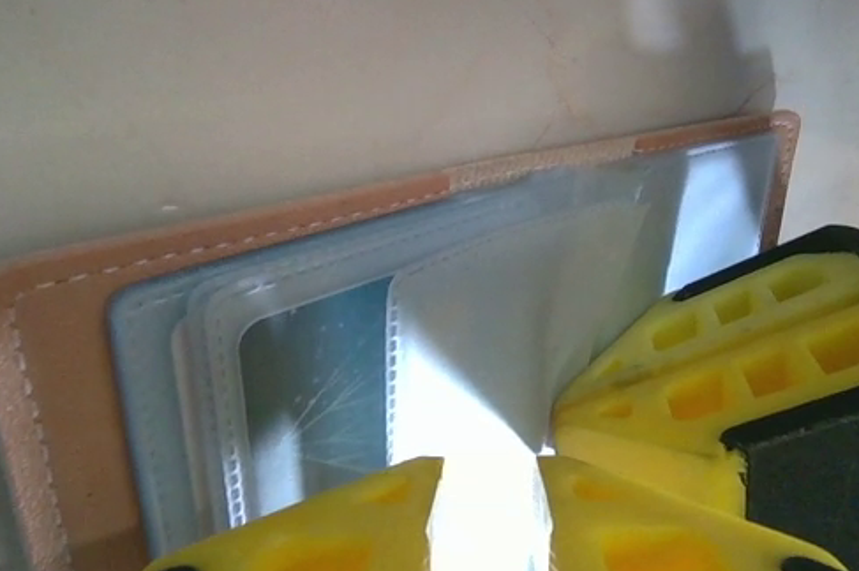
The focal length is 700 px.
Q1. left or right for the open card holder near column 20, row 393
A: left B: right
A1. A

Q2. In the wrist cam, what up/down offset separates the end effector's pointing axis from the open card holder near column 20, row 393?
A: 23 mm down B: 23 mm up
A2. B

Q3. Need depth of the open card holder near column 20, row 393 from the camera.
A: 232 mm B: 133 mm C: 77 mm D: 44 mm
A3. C

